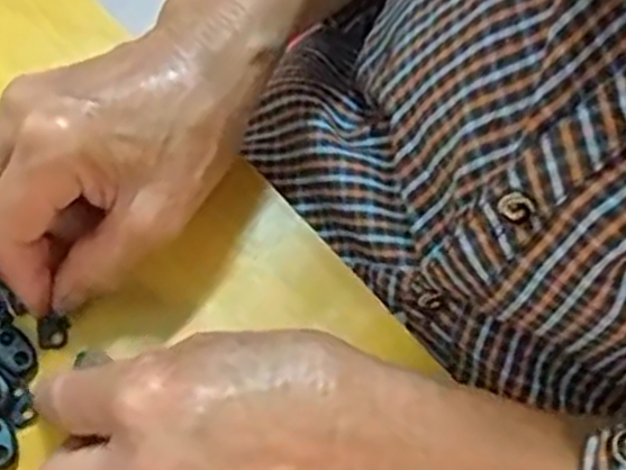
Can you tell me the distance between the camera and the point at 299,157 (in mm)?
397

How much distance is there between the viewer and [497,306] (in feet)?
1.035

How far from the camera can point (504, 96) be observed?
30.7 centimetres

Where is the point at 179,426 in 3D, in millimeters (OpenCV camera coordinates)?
(-41, 58, 243)

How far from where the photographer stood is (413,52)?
341 millimetres

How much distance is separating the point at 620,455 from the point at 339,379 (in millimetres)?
93

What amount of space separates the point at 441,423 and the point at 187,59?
0.508 ft

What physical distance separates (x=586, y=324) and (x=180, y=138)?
155mm

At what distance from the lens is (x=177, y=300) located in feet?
1.135

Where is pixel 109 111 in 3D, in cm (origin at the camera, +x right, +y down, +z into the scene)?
(-7.0, -4.2, 28.5)

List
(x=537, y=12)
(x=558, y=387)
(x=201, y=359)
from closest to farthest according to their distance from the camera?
(x=201, y=359) → (x=537, y=12) → (x=558, y=387)

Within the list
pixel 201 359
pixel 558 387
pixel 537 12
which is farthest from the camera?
pixel 558 387

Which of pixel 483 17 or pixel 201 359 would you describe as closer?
pixel 201 359

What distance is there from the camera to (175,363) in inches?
10.05

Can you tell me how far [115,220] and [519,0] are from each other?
0.162 metres

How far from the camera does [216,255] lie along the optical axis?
1.156 feet

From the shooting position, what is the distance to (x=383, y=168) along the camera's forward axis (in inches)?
14.84

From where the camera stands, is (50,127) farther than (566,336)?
No

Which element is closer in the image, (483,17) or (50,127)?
(50,127)

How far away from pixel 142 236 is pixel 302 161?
0.111 metres

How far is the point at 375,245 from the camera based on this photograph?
36.1 centimetres

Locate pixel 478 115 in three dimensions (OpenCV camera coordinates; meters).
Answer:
(0.057, -0.041, 0.311)

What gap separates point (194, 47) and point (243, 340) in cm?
11.1
